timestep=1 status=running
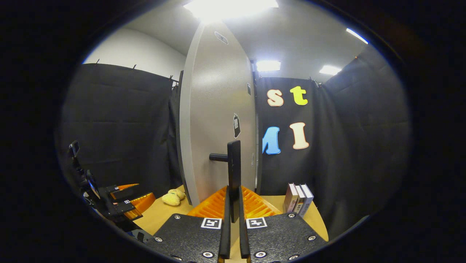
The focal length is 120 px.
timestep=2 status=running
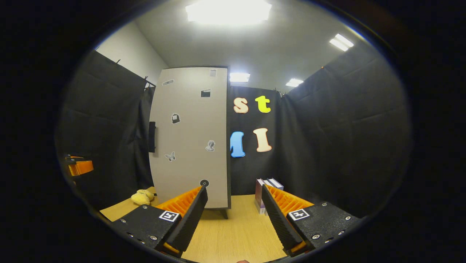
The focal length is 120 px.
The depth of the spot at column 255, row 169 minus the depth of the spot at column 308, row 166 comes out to 31.2 centimeters.
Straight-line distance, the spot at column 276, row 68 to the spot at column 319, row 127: 236.5 centimeters.
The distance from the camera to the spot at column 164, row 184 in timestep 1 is 86.1 centimeters.
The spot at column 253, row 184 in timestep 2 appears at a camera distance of 108.2 centimeters.
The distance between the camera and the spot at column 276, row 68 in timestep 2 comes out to 230.4 centimeters.
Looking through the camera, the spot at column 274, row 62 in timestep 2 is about 210.3 centimeters away.
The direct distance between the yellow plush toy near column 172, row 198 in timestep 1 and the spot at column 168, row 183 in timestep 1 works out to 53.3 centimeters.
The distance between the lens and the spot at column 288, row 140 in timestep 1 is 105.5 centimeters.
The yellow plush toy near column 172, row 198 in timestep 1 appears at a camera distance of 47.7 centimeters.
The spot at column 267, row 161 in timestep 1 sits 105.6 centimeters from the camera.
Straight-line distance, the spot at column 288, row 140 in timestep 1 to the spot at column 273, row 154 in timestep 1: 21.7 centimeters.
